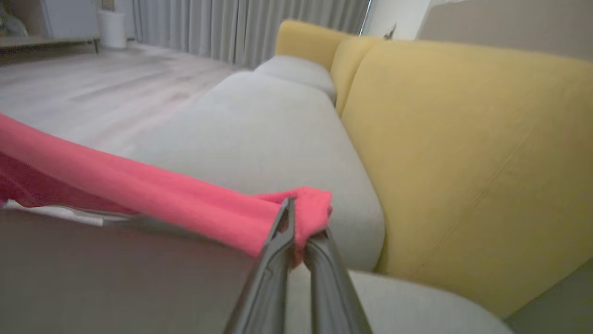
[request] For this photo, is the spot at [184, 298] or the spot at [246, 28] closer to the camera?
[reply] the spot at [184, 298]
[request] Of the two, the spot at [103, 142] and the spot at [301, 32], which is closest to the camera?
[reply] the spot at [103, 142]
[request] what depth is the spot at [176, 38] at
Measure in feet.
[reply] 9.8 ft
